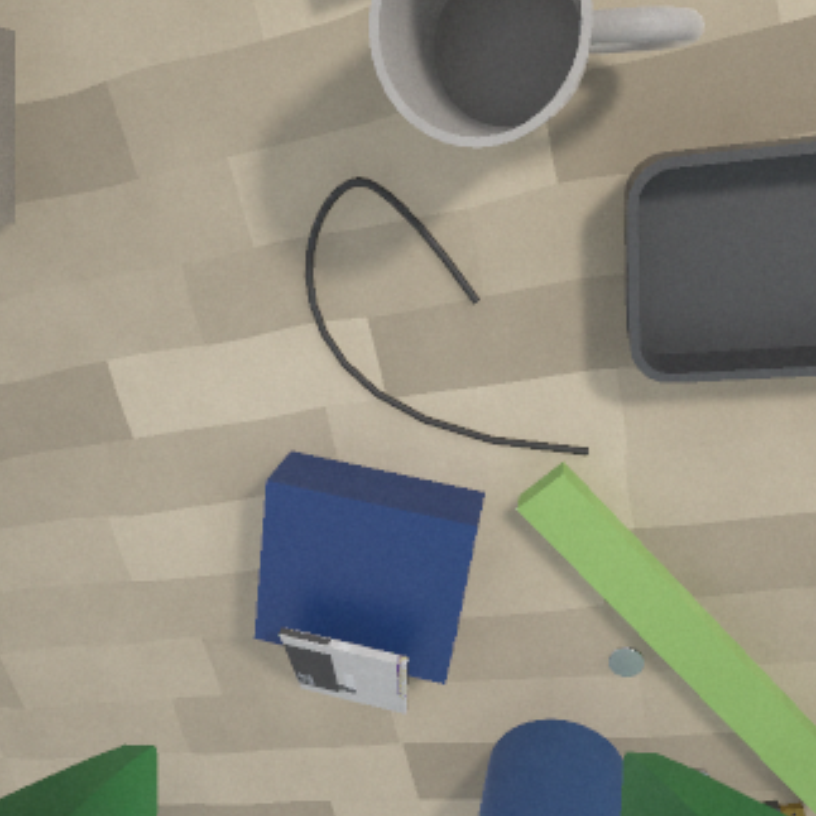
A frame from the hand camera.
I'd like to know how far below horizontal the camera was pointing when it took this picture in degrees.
67 degrees
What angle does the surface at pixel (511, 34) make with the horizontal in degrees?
0 degrees
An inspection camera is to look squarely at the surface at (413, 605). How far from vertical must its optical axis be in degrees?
0 degrees
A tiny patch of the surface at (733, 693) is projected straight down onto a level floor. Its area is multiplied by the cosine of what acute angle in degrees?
0 degrees
